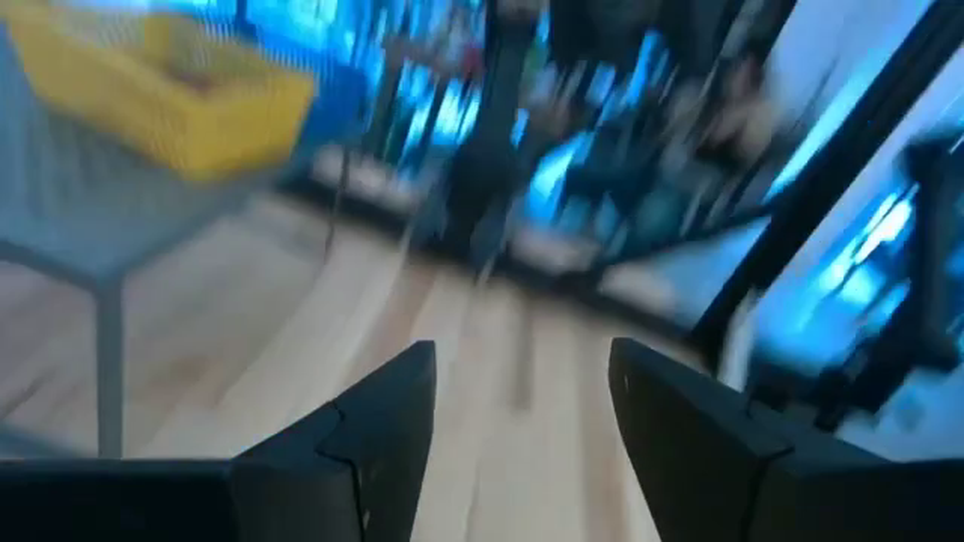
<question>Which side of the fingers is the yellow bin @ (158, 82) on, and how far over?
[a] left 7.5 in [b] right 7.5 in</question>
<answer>[a]</answer>
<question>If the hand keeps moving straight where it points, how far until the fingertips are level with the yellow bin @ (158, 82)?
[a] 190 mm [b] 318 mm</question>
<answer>[a]</answer>
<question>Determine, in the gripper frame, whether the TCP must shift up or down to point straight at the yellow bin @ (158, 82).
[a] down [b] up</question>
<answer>[b]</answer>
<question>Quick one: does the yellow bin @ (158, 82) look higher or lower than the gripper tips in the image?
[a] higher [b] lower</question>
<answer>[a]</answer>
